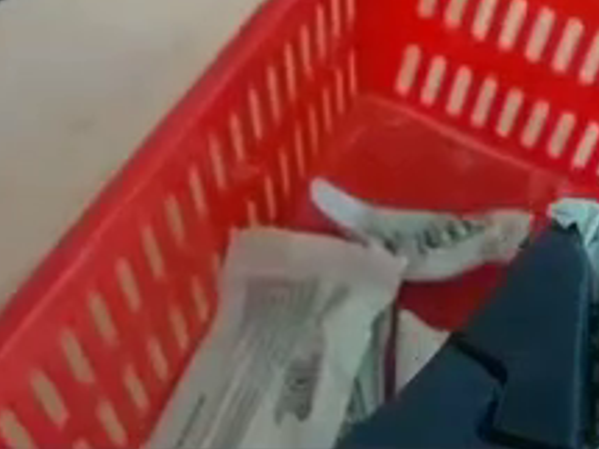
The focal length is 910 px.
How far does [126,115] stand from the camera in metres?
0.233

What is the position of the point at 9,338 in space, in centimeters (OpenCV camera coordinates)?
(-3.8, 1.5, 13.9)

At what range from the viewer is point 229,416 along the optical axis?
18.3cm

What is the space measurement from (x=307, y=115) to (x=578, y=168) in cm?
7.1

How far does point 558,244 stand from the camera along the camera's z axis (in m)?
0.097

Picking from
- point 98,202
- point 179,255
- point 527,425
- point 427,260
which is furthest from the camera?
point 427,260

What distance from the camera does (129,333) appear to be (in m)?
0.169

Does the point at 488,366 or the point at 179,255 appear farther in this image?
the point at 179,255

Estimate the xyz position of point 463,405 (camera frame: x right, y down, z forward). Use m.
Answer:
(0.012, 0.013, 0.066)

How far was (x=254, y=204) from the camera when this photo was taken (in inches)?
7.77

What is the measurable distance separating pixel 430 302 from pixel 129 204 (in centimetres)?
7.5

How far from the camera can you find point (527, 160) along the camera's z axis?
22.7cm

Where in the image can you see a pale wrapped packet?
[580,230]

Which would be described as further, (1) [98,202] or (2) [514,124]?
(2) [514,124]

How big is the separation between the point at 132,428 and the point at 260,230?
0.146 feet

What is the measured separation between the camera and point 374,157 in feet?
0.744

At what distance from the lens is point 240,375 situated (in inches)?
7.36

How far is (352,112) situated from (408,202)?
28 mm
